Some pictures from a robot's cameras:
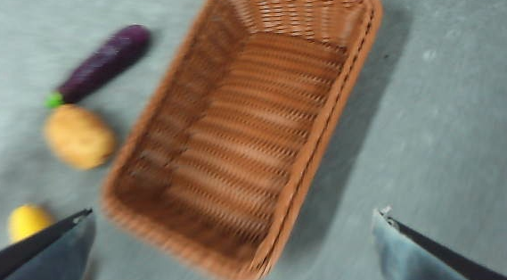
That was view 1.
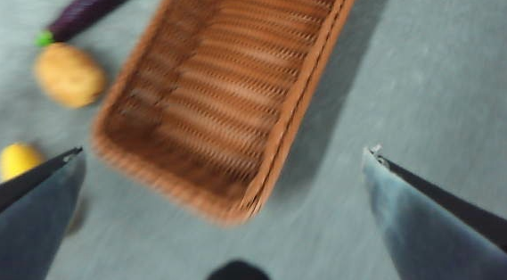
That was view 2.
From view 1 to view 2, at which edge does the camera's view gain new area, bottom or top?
bottom
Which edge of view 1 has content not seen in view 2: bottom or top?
top
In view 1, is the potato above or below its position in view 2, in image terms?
below
